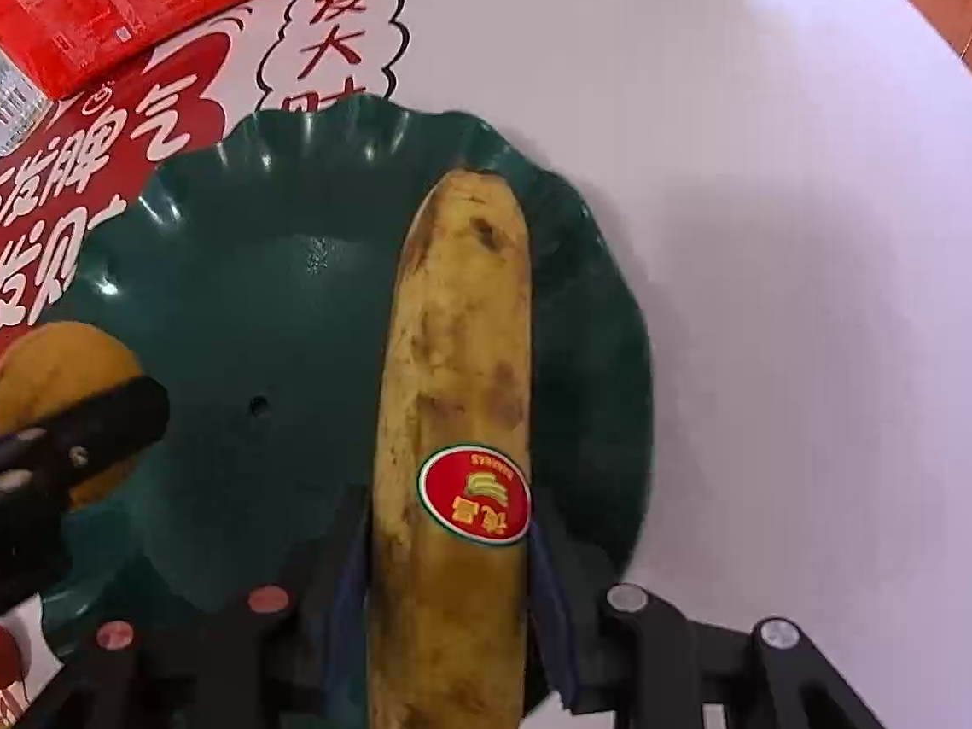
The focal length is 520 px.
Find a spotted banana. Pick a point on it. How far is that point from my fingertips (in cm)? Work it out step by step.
Where the fingertips would meet: pixel (449, 507), depth ≈ 12.9 cm
Spotted banana: pixel (455, 460), depth ≈ 9.7 cm
Ahead = object depth − fingertip depth = 9.7 − 12.9 = -3.2 cm
Right of the fingertips ≈ 0.1 cm
Down from the fingertips ≈ -1.8 cm
Distance = √(ahead² + right² + down²) = √((-3.2)² + 0.1² + (-1.8)²) = 3.7 cm
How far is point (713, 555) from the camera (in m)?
0.128
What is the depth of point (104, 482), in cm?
13.2
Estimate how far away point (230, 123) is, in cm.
23.3
